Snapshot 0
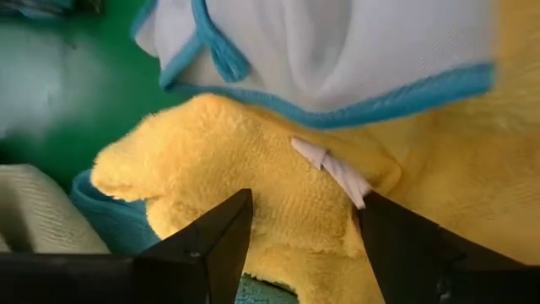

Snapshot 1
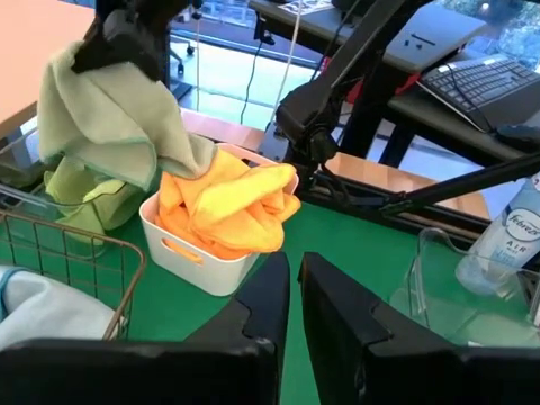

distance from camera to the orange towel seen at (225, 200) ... 37.8 cm.
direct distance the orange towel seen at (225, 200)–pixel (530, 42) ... 338.1 cm.
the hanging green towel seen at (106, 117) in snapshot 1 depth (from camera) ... 37.4 cm.
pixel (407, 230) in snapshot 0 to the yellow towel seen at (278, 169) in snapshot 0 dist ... 5.1 cm.
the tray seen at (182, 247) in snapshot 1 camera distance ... 40.0 cm.
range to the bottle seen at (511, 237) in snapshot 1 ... 45.3 cm.
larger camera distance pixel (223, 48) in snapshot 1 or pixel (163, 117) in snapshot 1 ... Pixel (223, 48) in snapshot 1.
